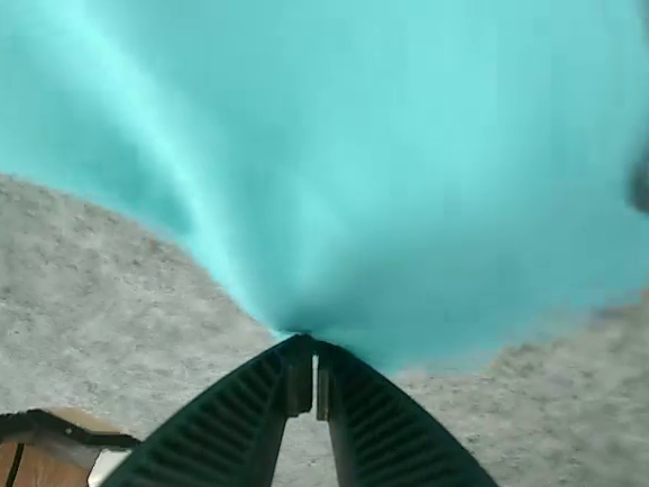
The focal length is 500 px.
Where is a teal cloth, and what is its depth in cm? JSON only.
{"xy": [396, 174], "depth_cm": 11.2}
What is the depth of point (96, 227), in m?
0.14
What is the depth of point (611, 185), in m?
0.11
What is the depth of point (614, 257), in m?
0.12
